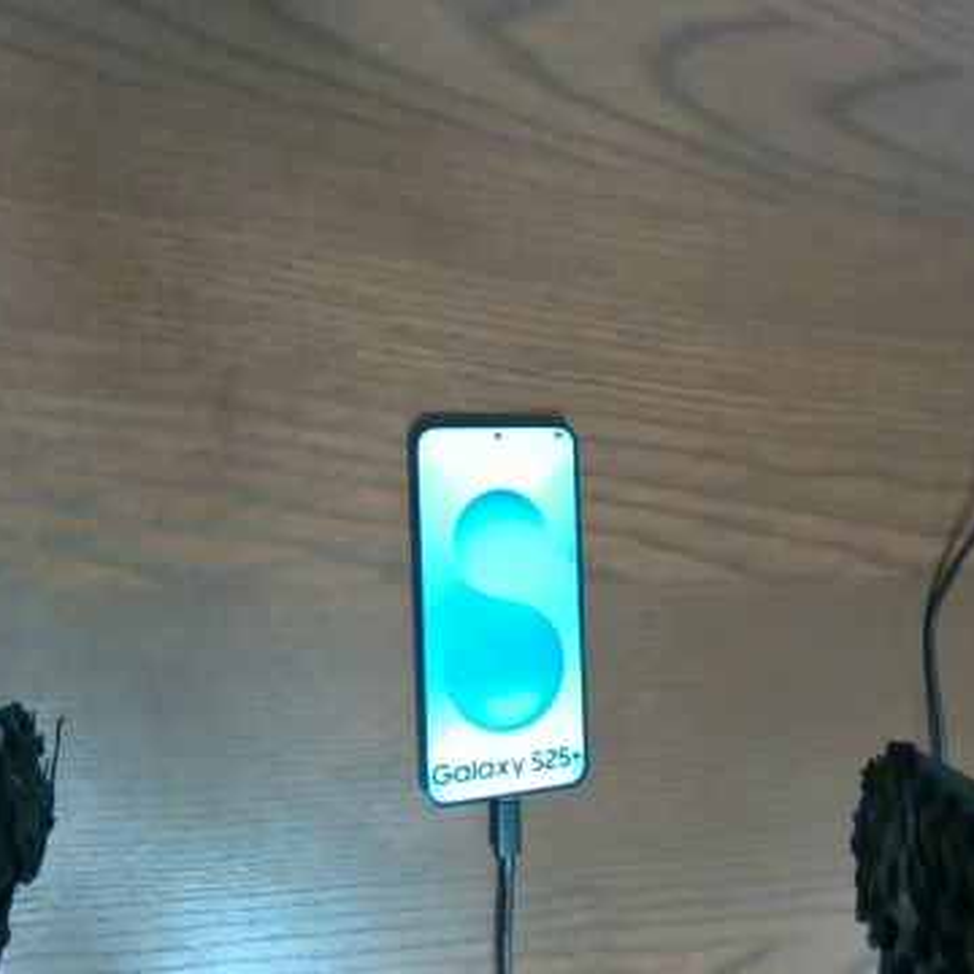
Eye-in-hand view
Question: What is the true length of the phone at <493, 491>, not its size in pixels?
Answer: My estimate is 16.0 centimetres.

Question: gripper aperture needed for the phone at <493, 491>?
Answer: Around 7.5 centimetres, I'd say.

Question: please estimate depth for the phone at <493, 491>
Answer: Looks like 37.2 centimetres.

